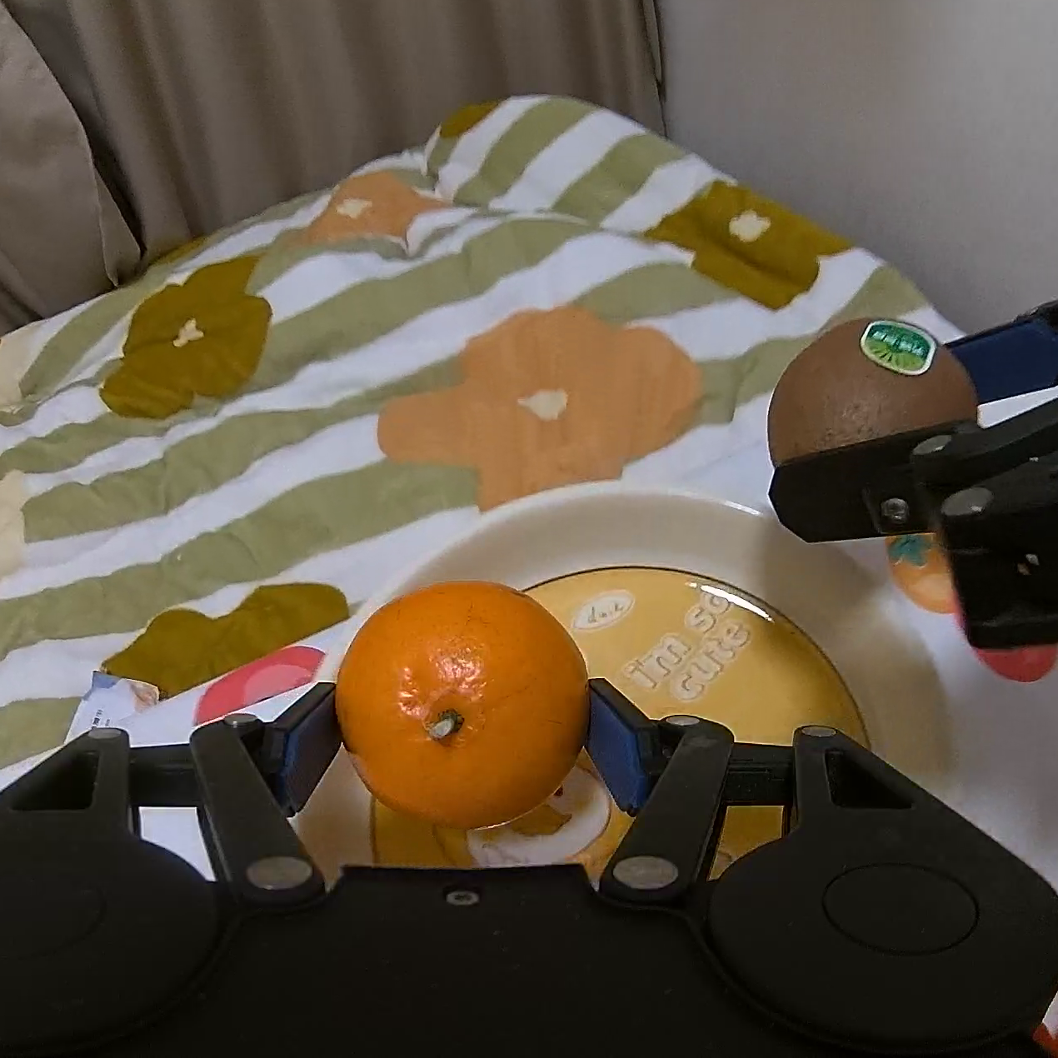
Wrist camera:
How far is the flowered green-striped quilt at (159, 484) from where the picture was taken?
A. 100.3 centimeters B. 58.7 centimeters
B

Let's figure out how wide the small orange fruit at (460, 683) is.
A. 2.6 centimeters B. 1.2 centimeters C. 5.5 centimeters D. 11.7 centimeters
C

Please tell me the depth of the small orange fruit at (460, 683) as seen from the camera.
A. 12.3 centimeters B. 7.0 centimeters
A

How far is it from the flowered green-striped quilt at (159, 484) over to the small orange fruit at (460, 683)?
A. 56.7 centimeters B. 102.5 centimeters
A

